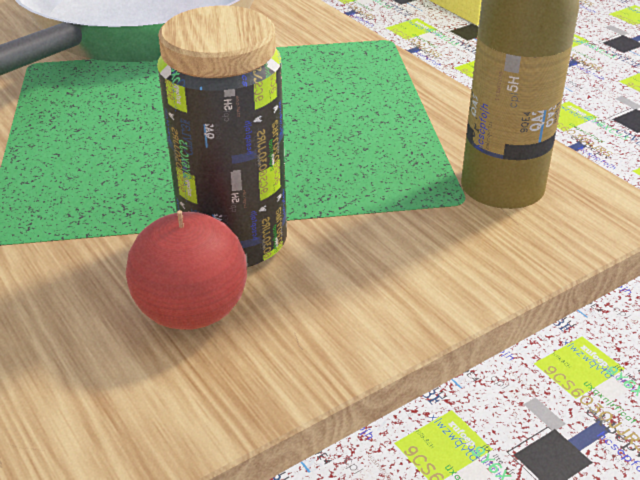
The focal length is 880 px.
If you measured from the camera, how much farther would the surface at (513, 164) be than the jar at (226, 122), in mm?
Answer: 101
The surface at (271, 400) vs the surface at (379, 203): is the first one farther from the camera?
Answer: Nope
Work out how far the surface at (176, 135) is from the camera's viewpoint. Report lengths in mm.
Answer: 506
